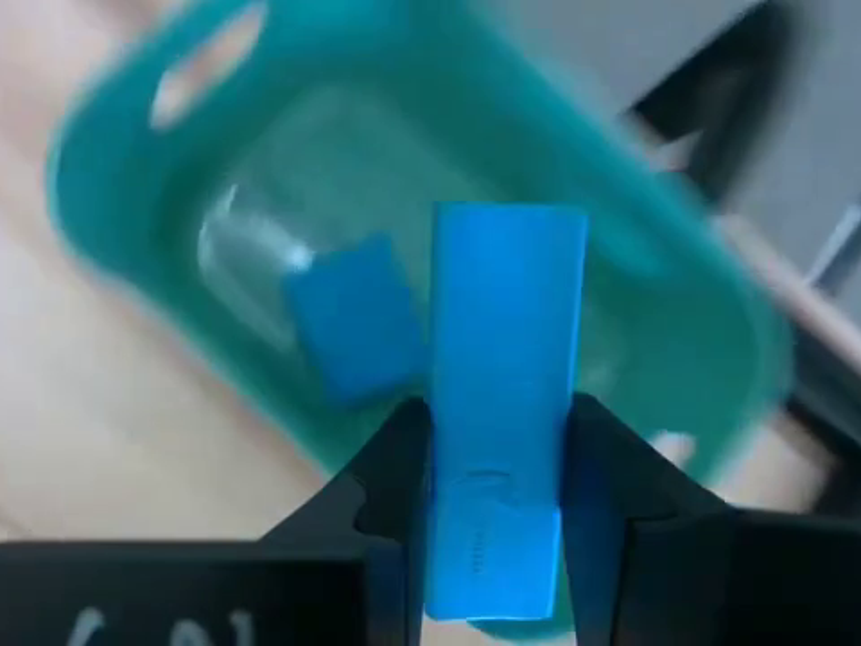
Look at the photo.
A curtain drawn across the picture starting from the right side would cover which first, the blue cube at (x=357, y=320) or the blue bar? Answer: the blue bar
In the picture, if the blue bar slid a little to the right, would the sideways gap between the blue bar and the blue cube at (x=357, y=320) widen? Answer: yes
If the blue cube at (x=357, y=320) and the blue bar were towed in a line straight toward the camera, would the blue cube at (x=357, y=320) be in front? Answer: no
Which fits the blank to make this true, closer to or farther from: 'the blue cube at (x=357, y=320) is ___ the camera than the blue bar'? Answer: farther from
